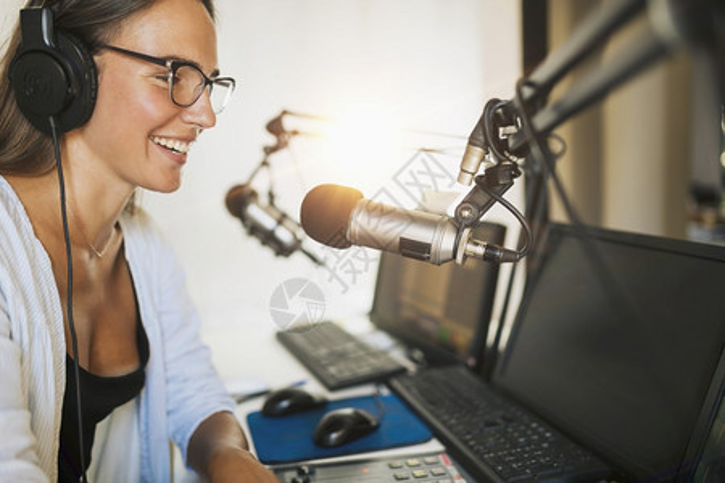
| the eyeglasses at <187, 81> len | 15.7 centimetres. |
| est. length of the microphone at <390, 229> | 21.3 centimetres. |
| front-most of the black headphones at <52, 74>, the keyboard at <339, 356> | The black headphones. |
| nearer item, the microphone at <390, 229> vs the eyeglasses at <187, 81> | The microphone. |
